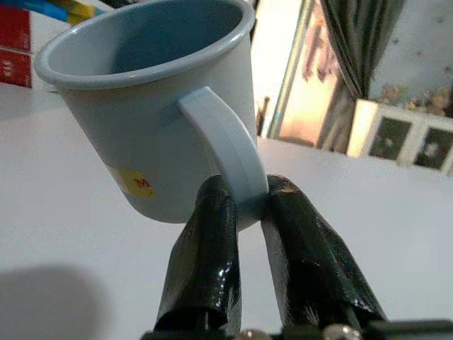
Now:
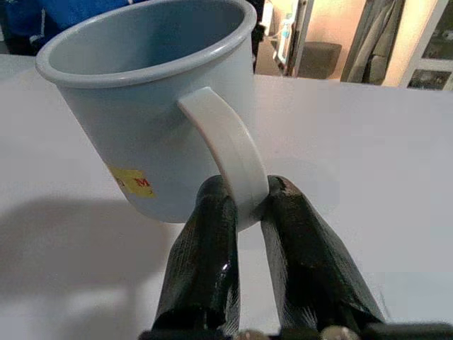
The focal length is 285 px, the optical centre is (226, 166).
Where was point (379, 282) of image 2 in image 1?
hidden
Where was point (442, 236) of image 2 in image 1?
hidden
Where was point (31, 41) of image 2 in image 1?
hidden
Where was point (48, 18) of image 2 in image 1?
hidden
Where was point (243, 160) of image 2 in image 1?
moved
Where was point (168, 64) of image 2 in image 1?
moved
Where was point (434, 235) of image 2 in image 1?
hidden
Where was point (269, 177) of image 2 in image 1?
on the gripper
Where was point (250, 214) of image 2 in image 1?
on the gripper
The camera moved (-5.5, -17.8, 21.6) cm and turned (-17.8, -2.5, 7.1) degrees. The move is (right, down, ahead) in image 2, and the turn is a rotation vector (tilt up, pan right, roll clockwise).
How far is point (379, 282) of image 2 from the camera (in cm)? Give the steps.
In image 1: hidden, so can't triangulate
Estimated depth ≈ 19.1 cm
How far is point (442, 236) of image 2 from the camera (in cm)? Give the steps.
In image 1: hidden, so can't triangulate
Estimated depth ≈ 22.6 cm
